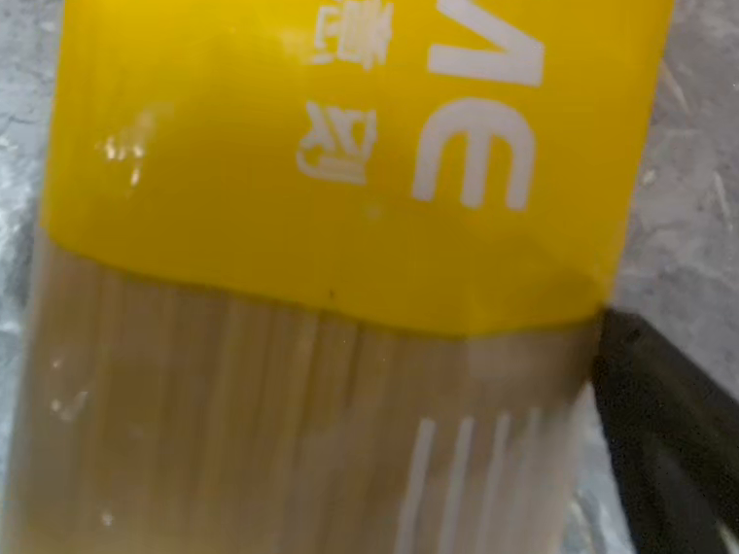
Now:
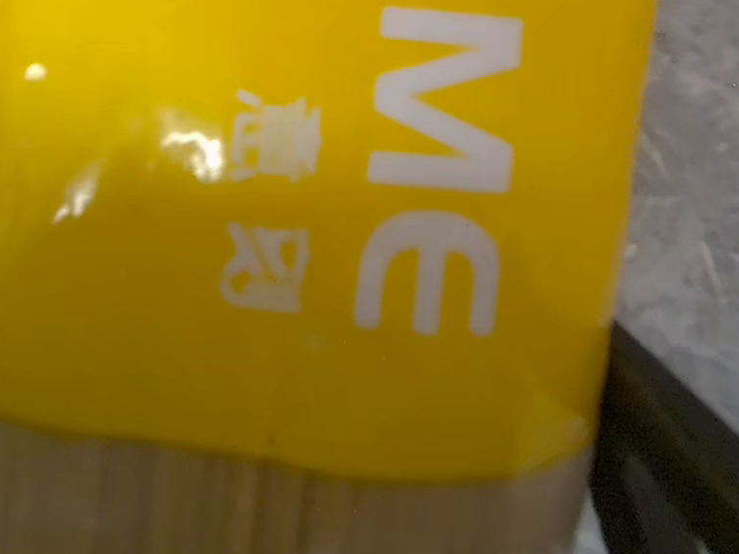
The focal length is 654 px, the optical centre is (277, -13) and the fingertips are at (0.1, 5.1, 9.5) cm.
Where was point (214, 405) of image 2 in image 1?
[279, 263]
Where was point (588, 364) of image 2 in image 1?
[605, 246]
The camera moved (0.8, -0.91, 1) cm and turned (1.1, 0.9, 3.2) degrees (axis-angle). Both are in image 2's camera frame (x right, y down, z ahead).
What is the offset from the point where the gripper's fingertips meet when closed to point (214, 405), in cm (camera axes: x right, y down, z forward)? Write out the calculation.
Same point in image 1: (279, 263)
Lens distortion: small
Corrected for the turn = (279, 263) rotated by (-1.1, -0.9, -3.2) degrees = (285, 278)
Disparity in y = 278 - 405 = -127 px
Pixels from centre = 278 - (-13) = 291 px
Depth = (focal length * move down - pixels from centre * move ahead) / disparity = (654 * (-0.91) - 291 * 1) / (-127) = (-595.14 - 291) / (-127) = -886.14 / (-127) = 7.0 cm
Right of the camera ~ -0.7 cm
Down from the camera ~ 4.2 cm
Offset = (right, down, depth) - fingertips = (-0.7, 4.2, 7.0) - (0.1, 5.1, 9.5) = (-0.8, -0.9, -2.5) cm
If I closed now, would that point be between the fingertips? no
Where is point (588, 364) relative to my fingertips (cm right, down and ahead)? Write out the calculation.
Same point in image 1: (605, 246)
Lens distortion: small
Corrected for the turn = (605, 246) rotated by (-1.1, -0.9, -3.2) degrees = (609, 240)
Disparity in y = 240 - 364 = -124 px
Pixels from centre = 240 - (-13) = 253 px
Depth = (focal length * move down - pixels from centre * move ahead) / disparity = (654 * (-0.91) - 253 * 1) / (-124) = (-595.14 - 253) / (-124) = -848.14 / (-124) = 6.8 cm
Right of the camera ~ 3.3 cm
Down from the camera ~ 3.7 cm
Offset = (right, down, depth) - fingertips = (3.3, 3.7, 6.8) - (0.1, 5.1, 9.5) = (3.2, -1.4, -2.7) cm
If I closed now, would that point be between the fingertips? no
